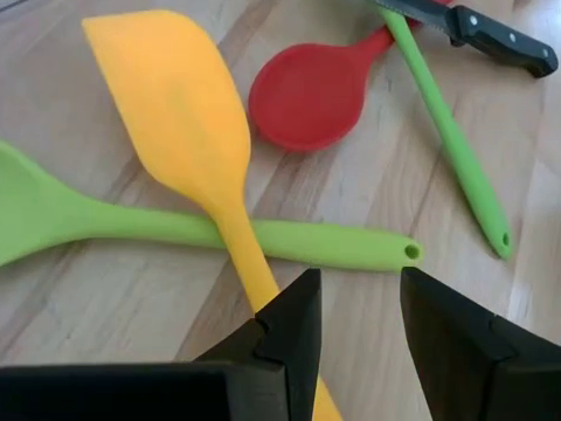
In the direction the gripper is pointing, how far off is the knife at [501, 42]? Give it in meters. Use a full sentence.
For the fingertips to be even with the knife at [501, 42], the arm must advance 0.145 m.
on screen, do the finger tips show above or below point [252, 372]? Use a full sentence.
The finger tips appear above point [252, 372] in the picture.
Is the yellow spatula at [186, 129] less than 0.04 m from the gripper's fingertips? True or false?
False
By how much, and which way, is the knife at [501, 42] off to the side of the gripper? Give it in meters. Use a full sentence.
The TCP must translate sideways to align with the knife at [501, 42], by 0.094 m to the right.
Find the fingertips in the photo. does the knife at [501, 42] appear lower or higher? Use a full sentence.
In the photo, the knife at [501, 42] appears higher than the fingertips.
